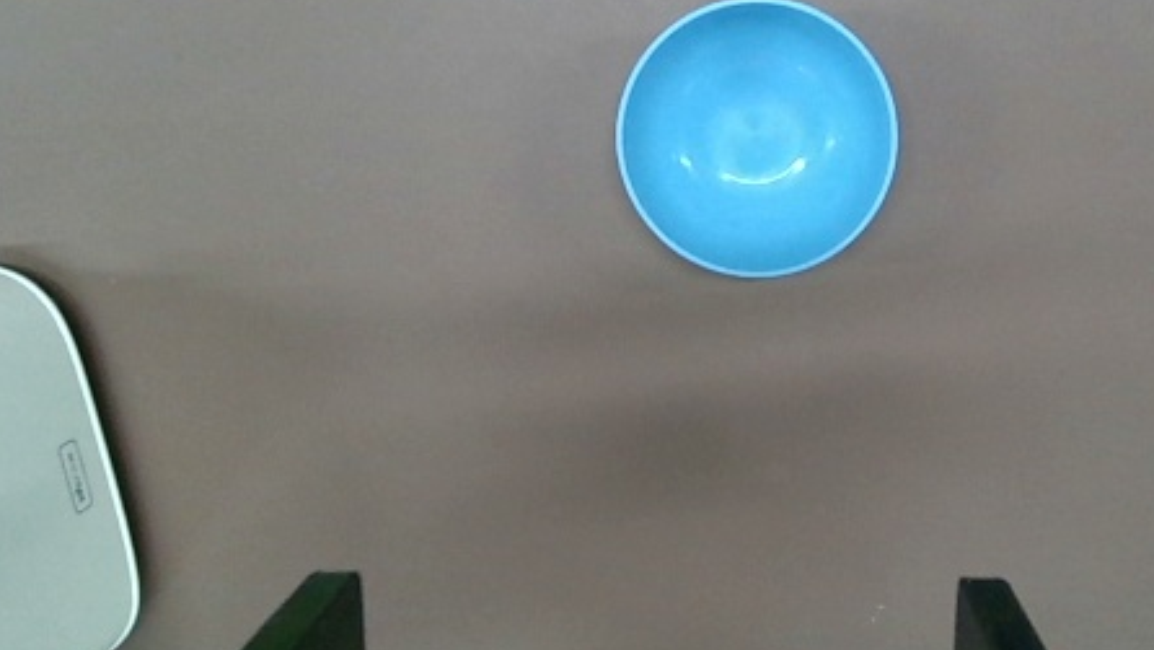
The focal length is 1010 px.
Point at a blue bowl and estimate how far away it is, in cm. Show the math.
Location: (756, 125)
Edge pixels: (617, 137), (896, 137)
Size in pixels = 896 - 617 = 279 px
Real size: about 14.0 cm
Depth = focal length * real size / size in pixels = 1010 * 14.0 / 279 = 50.7 cm
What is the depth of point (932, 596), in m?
0.577
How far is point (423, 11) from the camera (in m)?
0.515
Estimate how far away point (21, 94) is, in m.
0.520
